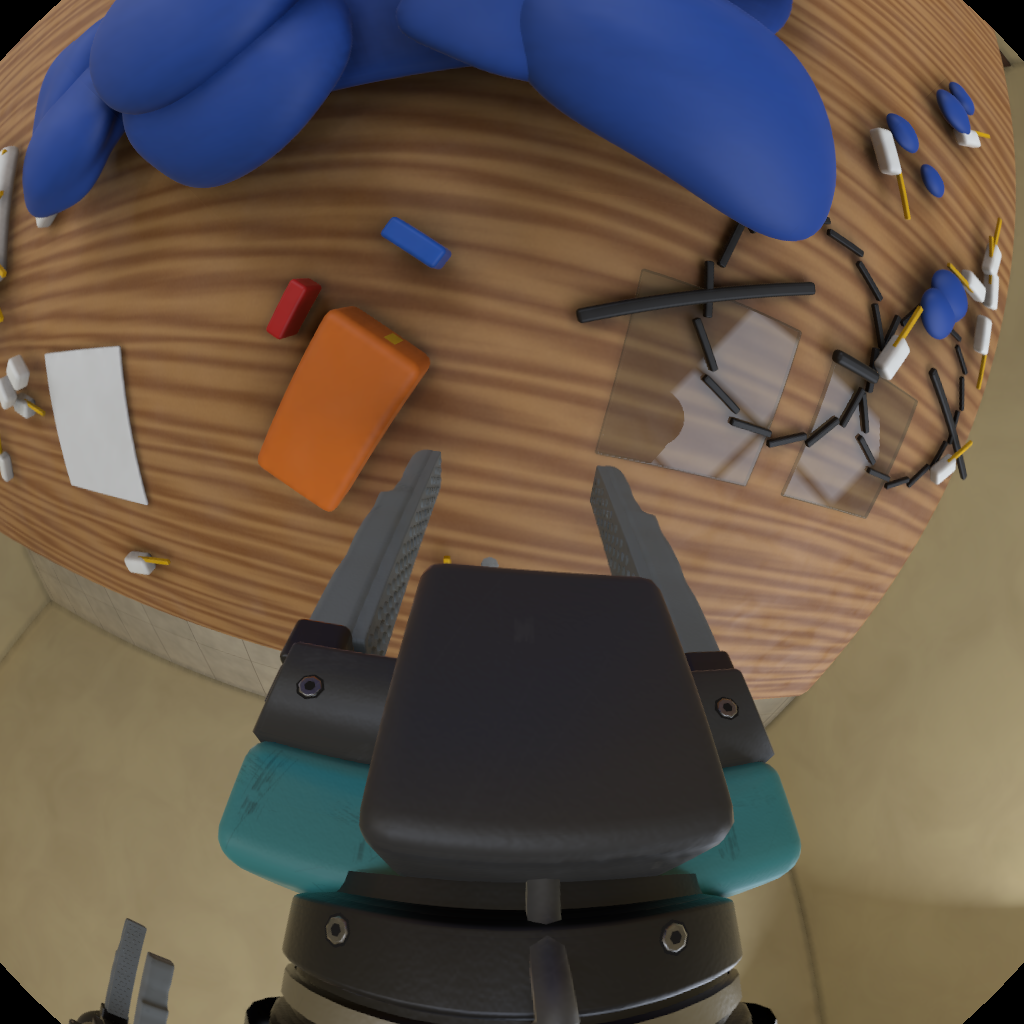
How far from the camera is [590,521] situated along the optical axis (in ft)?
0.744

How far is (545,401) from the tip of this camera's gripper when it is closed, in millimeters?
47

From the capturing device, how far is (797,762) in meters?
1.430

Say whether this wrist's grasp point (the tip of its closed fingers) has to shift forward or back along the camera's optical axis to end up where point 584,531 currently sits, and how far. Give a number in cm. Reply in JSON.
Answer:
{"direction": "forward", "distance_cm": 6.2}

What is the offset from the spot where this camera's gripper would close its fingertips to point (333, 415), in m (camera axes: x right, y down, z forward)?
(-0.080, -0.027, -0.003)

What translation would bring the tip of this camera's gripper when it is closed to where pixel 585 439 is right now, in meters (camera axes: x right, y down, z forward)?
(0.035, -0.022, 0.034)

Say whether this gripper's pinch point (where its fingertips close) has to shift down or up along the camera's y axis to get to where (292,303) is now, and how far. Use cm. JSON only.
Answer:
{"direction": "up", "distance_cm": 7.5}

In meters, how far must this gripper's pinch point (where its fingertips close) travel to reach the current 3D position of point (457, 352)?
0.067

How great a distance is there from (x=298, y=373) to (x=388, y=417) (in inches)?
1.81

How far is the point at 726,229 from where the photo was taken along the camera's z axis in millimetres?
143

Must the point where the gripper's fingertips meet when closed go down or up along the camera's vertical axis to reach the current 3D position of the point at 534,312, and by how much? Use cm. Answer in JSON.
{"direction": "up", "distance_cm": 7.5}

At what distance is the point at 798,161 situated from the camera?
67 mm

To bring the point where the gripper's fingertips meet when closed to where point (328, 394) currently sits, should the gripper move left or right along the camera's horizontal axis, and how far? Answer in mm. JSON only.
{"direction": "left", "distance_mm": 81}

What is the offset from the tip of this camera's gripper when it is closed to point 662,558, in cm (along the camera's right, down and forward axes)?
(4.0, 2.8, -5.8)

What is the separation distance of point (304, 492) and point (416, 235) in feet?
0.424

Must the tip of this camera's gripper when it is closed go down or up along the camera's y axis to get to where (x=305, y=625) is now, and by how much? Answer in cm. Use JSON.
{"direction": "down", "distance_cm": 3.8}

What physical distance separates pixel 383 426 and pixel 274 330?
0.069 meters

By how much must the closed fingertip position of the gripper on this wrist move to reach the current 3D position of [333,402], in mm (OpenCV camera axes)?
(-79, -32, -6)

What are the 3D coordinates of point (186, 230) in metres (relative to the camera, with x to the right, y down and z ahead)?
(-0.177, -0.153, 0.135)

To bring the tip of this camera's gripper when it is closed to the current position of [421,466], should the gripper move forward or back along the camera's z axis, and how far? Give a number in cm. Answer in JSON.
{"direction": "back", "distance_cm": 2.1}
